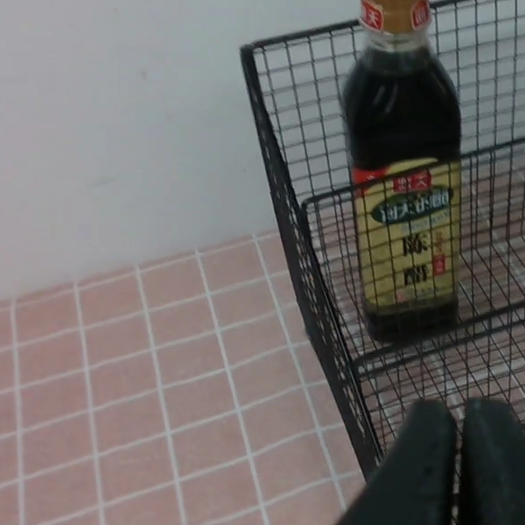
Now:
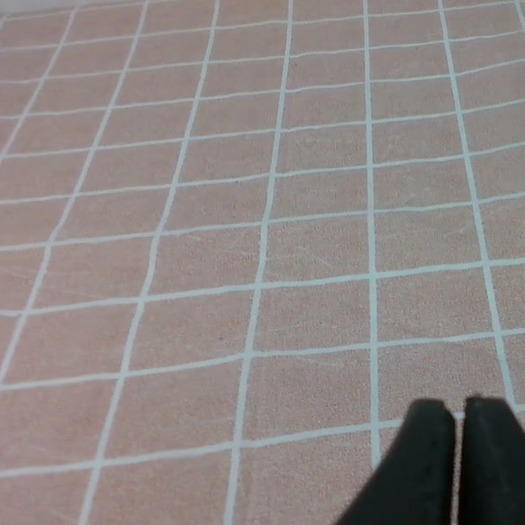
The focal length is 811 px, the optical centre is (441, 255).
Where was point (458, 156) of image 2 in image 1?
[244, 457]
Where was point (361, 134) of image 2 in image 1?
[164, 447]
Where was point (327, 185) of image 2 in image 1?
[146, 508]
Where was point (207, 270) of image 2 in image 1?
out of view
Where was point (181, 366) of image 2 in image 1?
out of view
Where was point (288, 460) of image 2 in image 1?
out of view
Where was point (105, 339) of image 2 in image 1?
out of view
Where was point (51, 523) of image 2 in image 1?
out of view
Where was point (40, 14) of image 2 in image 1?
out of view
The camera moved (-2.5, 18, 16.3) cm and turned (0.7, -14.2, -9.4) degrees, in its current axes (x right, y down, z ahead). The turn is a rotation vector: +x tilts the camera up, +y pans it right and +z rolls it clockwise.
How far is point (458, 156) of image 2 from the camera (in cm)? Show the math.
Same point in image 1: (244, 457)
Lens distortion: small
With the camera's turn undone = (244, 457) rotated by (-0.7, 14.2, 9.4) degrees = (418, 443)
Parallax in y = 443 - 156 = 287 px
Pixels from centre = 443 - 255 = 188 px
Depth = (focal length · move down - pixels from centre · move ahead) / parallax = (811 · 18 - 188 · 16.3) / 287 = (14598 - 3064.4) / 287 = 11533.6 / 287 = 40.2 cm
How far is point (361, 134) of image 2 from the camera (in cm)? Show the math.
Same point in image 1: (164, 447)
Lens distortion: small
With the camera's turn undone = (164, 447) rotated by (-0.7, 14.2, 9.4) degrees = (347, 417)
Parallax in y = 417 - 134 = 283 px
Pixels from centre = 417 - 255 = 162 px
Depth = (focal length · move down - pixels from centre · move ahead) / parallax = (811 · 18 - 162 · 16.3) / 283 = (14598 - 2640.6) / 283 = 11957.4 / 283 = 42.3 cm
